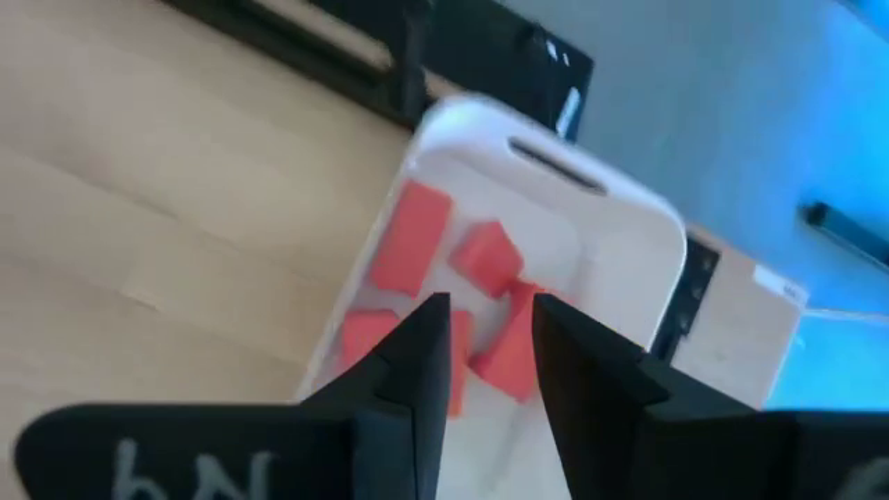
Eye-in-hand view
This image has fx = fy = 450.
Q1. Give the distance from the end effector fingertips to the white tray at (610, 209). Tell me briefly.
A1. That's about 6.2 inches.

